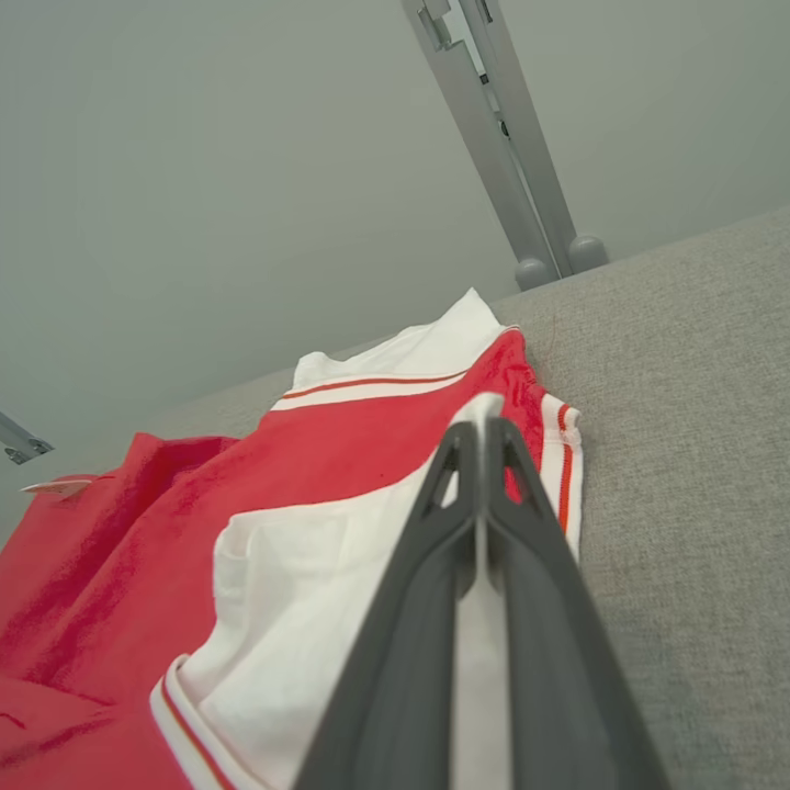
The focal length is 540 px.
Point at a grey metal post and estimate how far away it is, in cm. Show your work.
Position in the image: (497, 144)
Edges: (466, 147), (537, 117)
Size in pixels = sqrt((537 - 466)^2 + (147 - 117)^2) = 77 px
Physical size ≈ 7.6 cm
Depth = focal length * physical size / size in pixels = 540 * 7.6 / 77 = 53.3 cm
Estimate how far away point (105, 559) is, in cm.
27.8
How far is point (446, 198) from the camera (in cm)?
59.3
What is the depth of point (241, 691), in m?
0.156
